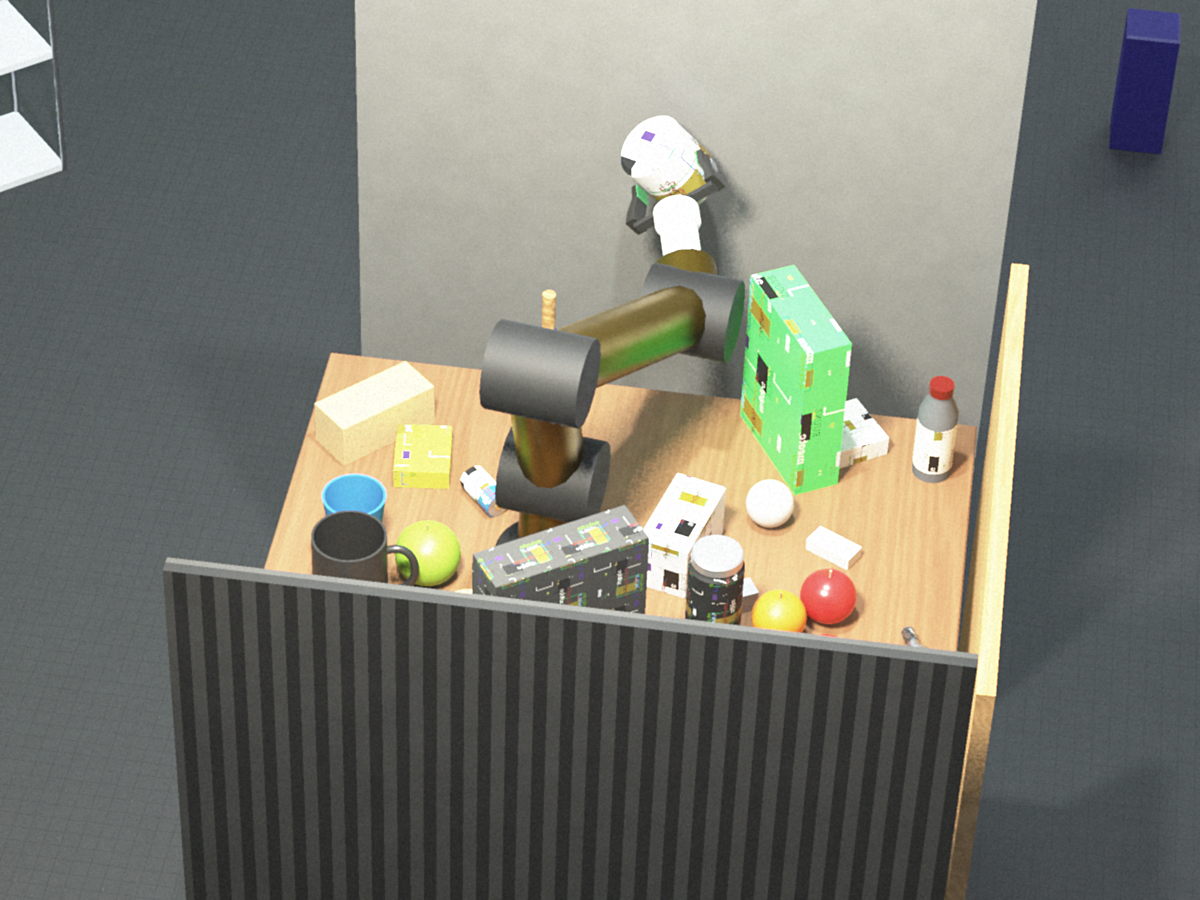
If I drew a straight line from the box at (795, 379) to the surface at (571, 625), how long would it be? Roughly is fine. Use a full sentence.

The distance from the box at (795, 379) to the surface at (571, 625) is 2 feet.

Tell me the distance from the camera to the cylinder at (548, 309). Roughly is fine. Use a full sentence.

The estimated depth of the cylinder at (548, 309) from the camera is 14 feet.

Work out how far the bottle at (936, 432) is from the camera's viewpoint. Roughly is fine. Use a full sentence.

The bottle at (936, 432) is at a depth of 14 feet.

What is the true 3D distance from the bottle at (936, 432) to the surface at (787, 605)? Roughly is fine. Use a full sentence.

The vector from the bottle at (936, 432) to the surface at (787, 605) has a length of 1 foot.

